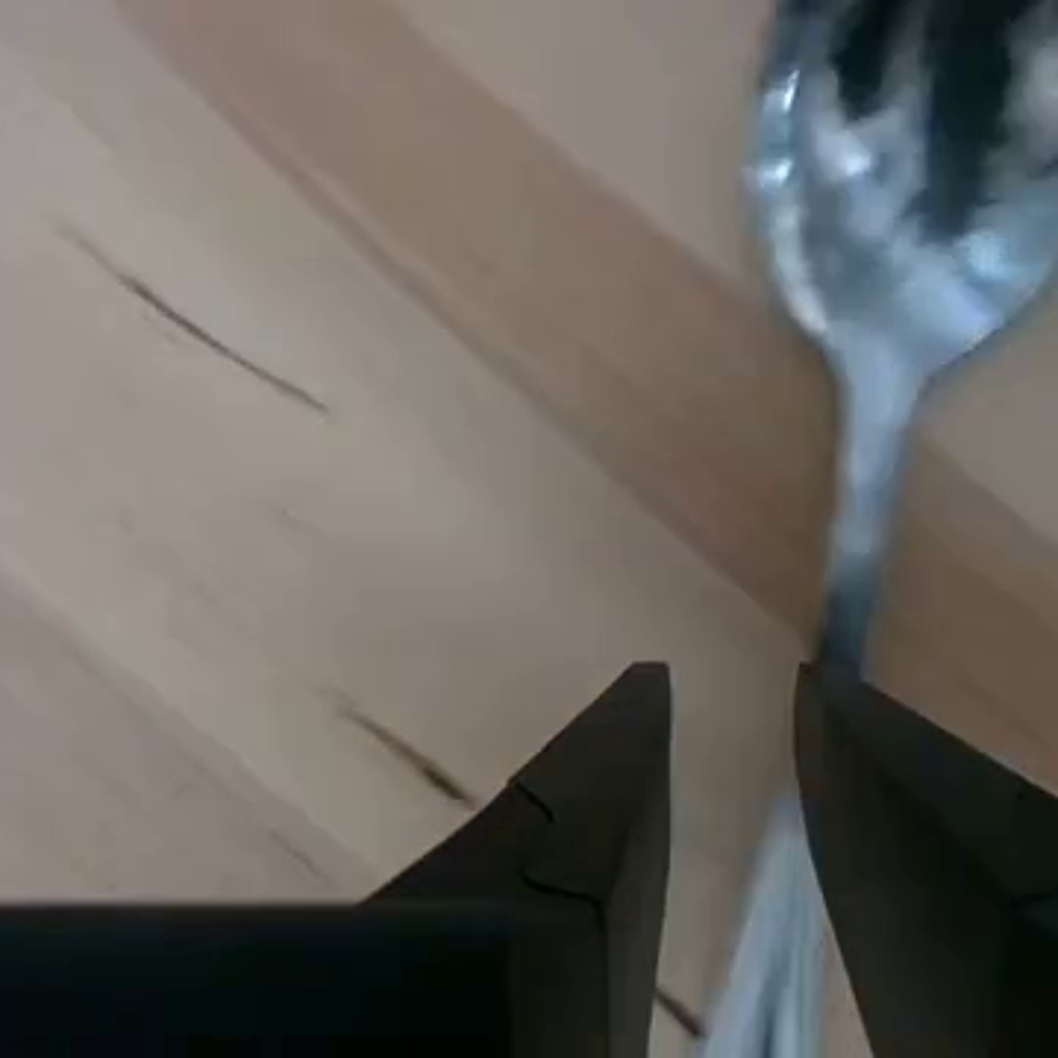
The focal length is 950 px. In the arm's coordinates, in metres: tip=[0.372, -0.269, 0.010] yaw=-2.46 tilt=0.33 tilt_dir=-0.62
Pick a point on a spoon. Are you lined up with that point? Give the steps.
Spoon: pixel (915, 177)
Where the gripper would land: (729, 675)
Gap right in the image ≈ 0.022 m
Gap up in the image ≈ 0.061 m
Image right, in the arm's axes = (cos(yaw), sin(yaw)) = (cos(-2.46), sin(-2.46)) = (-0.777, -0.630)
Image up, in the arm's axes = (-sin(yaw), cos(yaw)) = (0.630, -0.777)
Move = gap right × image right + gap up × image up = 0.022 × (-0.777, -0.630) + 0.061 × (0.630, -0.777) = (0.021, -0.061) m
Target = tip + move = (0.372, -0.269) + (0.021, -0.061) = (0.393, -0.330) m
Distance to move = √(0.021² + (-0.061)²) = 0.065 m
Lined up (within 0.02 m)? 0.065 ≥ 0.02, so no
